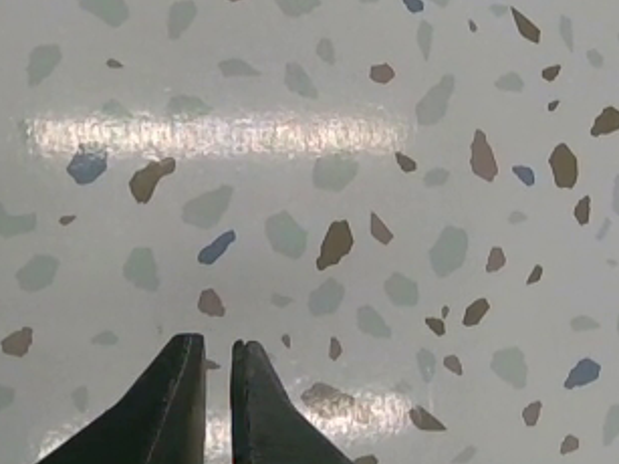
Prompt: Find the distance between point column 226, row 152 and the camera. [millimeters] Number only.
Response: 280

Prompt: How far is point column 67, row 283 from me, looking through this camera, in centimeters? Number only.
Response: 25.9

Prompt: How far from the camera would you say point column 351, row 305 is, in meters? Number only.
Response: 0.300

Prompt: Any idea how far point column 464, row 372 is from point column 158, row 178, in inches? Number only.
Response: 5.7

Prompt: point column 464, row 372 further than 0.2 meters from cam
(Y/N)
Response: Y

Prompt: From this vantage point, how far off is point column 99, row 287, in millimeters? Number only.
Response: 263

